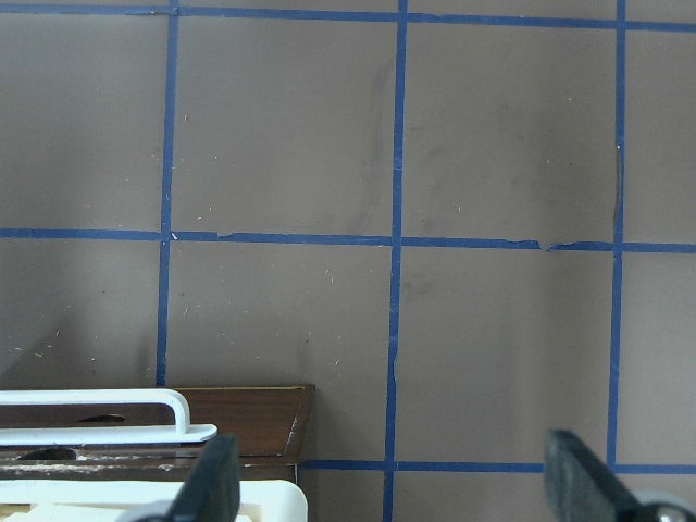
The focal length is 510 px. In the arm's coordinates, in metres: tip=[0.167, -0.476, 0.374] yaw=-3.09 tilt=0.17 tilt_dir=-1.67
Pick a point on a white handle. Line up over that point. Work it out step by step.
White handle: pixel (182, 432)
Spot straight below the gripper: (356, 340)
Error right in the image: about -0.143 m
Error up in the image: about -0.058 m
Image right, in the arm's axes = (cos(yaw), sin(yaw)) = (cos(-3.09), sin(-3.09)) = (-0.999, -0.052)
Image up, in the arm's axes = (-sin(yaw), cos(yaw)) = (0.052, -0.999)
Move = error right * image right + error up * image up = -0.143 * (-0.999, -0.052) + (-0.058) * (0.052, -0.999) = (0.140, 0.065) m
Goal = tip + move = (0.167, -0.476) + (0.140, 0.065) = (0.307, -0.411) m
Length of the move = sqrt(0.140^2 + 0.065^2) = 0.154 m
Already lined up (within 0.02 m)? 0.154 >= 0.02, so no
